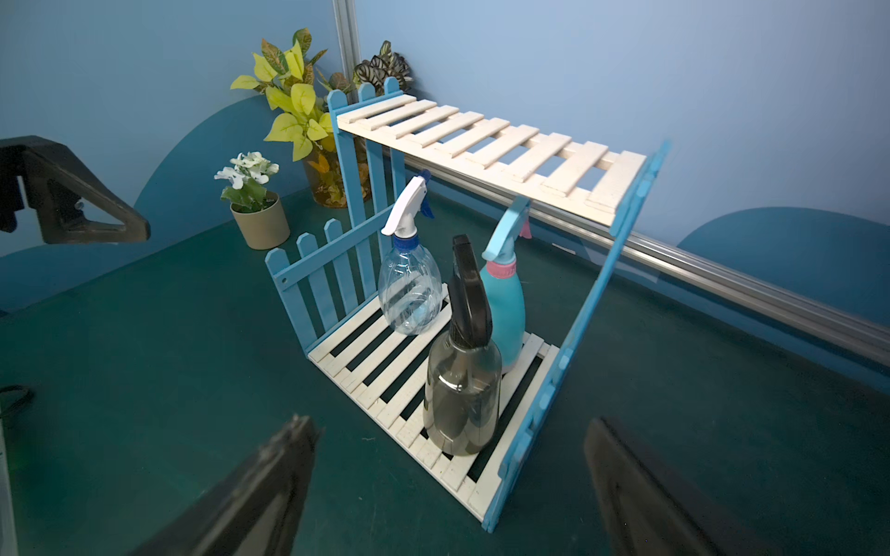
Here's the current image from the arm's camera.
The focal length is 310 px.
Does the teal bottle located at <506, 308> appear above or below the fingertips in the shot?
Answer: above
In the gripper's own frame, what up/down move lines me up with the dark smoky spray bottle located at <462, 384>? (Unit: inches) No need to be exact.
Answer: 5 inches down
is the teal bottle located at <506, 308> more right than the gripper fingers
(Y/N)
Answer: Y
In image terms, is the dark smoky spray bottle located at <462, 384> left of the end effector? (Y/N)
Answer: N
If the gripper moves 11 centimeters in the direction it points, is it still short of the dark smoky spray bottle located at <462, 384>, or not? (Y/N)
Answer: Y
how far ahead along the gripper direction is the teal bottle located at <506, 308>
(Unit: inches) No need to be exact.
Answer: roughly 9 inches
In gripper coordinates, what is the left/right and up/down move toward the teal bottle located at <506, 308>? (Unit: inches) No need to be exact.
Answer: 3 inches right, then 4 inches down
